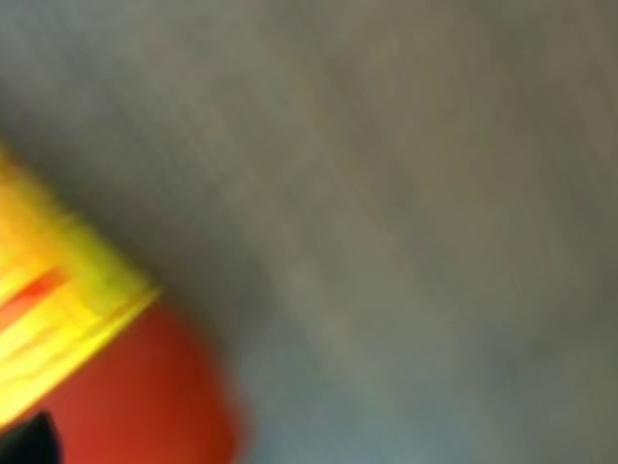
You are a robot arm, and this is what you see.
Operator: The point at (318,199) — depth?
Robot: 227 mm.
Operator: Tell me the distance from the camera to the point at (391,241).
Robot: 234 mm.
Operator: How far away does the point at (403,427) sit from the point where this was shot?
Robot: 249 mm.
Operator: Between the point at (124,379) and the point at (274,370), what's closest to the camera?
Robot: The point at (124,379).
Operator: Please determine how far apart the point at (124,379) and the point at (318,199) are.
Robot: 87 mm.
Operator: What depth would a depth sensor at the camera report for the point at (426,437)?
Robot: 251 mm.
